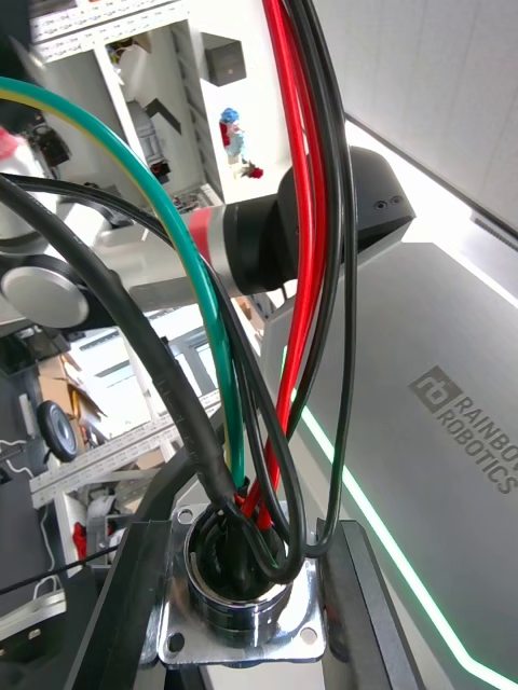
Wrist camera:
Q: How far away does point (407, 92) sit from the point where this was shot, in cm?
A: ~253.9 centimetres
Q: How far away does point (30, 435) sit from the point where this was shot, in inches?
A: ~105.0 inches
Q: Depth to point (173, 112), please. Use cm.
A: ~295.6 centimetres
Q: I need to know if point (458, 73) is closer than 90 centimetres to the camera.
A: Nope
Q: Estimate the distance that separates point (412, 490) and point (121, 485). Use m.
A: ~3.362 metres
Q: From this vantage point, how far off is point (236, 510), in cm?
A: ~9.0 centimetres
